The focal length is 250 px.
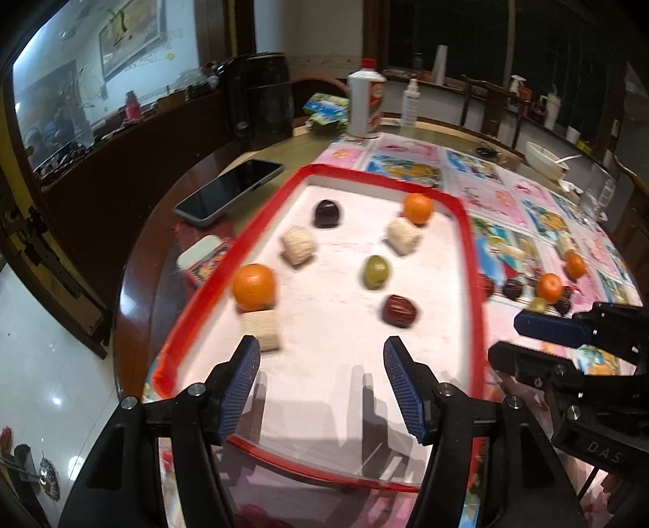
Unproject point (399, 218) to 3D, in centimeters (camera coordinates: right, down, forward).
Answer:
(7.4, -5.3, 22.6)

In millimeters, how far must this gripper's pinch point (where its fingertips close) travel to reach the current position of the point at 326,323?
53

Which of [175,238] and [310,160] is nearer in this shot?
[175,238]

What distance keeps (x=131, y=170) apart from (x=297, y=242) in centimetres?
112.0

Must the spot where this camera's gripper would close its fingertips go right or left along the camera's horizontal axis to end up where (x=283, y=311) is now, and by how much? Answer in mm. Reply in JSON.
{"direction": "left", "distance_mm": 29}

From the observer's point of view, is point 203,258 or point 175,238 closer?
point 203,258

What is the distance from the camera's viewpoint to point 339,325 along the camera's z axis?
183 millimetres

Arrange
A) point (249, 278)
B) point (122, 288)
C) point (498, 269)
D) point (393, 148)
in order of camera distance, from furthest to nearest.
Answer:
point (393, 148), point (122, 288), point (498, 269), point (249, 278)

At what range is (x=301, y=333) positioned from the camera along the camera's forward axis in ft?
0.585

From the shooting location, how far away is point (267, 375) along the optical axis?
157 millimetres

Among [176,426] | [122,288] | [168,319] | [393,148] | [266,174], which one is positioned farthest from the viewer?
[393,148]

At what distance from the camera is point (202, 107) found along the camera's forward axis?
3.287ft

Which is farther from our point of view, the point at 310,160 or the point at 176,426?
the point at 310,160

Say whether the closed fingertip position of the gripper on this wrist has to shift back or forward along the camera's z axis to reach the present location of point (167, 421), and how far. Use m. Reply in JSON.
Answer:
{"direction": "back", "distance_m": 0.070}

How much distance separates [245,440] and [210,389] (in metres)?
0.072

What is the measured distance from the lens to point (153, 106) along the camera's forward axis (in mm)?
883

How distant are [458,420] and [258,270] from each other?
152 mm

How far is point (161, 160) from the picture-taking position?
94.3 centimetres

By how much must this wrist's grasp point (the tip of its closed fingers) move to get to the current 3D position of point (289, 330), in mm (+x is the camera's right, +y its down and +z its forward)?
(-23, 6, 49)

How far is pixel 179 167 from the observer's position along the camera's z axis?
1.060 meters

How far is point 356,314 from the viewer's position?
19.0 cm

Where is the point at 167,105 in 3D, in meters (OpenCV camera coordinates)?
(-0.786, -0.860, 0.874)

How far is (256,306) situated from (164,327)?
101mm

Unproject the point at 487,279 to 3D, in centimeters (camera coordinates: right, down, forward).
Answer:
(15.4, 0.5, 19.6)

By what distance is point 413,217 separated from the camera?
25.2 cm

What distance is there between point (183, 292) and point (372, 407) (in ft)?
0.631

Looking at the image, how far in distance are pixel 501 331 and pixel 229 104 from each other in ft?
1.873
